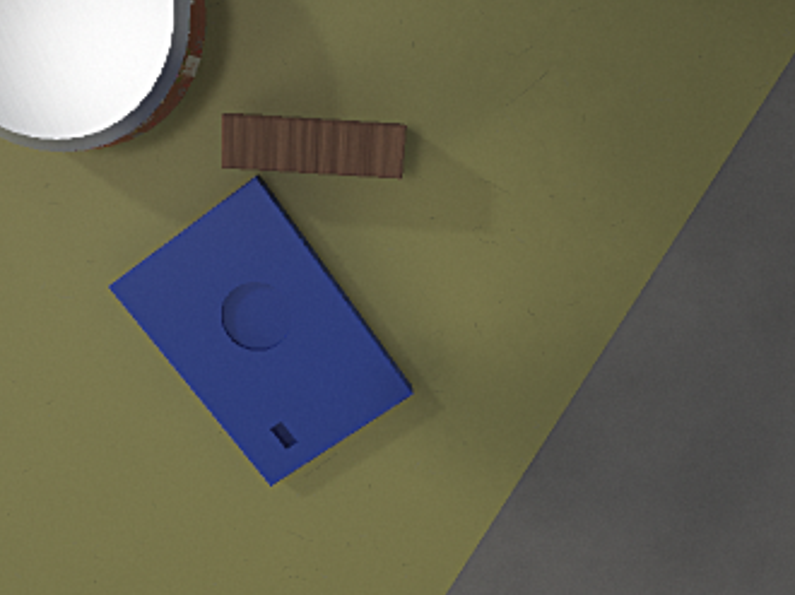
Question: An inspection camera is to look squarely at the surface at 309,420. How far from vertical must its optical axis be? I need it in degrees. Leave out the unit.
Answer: 0

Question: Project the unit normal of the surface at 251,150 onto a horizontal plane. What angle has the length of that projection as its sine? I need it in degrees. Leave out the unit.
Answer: 0

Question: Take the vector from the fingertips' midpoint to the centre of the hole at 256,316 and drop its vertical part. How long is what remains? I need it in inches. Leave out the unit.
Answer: 1.3

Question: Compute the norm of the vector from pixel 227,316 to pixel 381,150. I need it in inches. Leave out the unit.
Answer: 3.2

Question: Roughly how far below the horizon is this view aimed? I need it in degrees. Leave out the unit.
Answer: 76

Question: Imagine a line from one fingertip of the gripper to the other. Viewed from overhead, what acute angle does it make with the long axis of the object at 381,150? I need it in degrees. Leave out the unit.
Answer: 2

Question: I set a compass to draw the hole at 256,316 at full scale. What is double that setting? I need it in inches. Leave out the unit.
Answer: 1.0

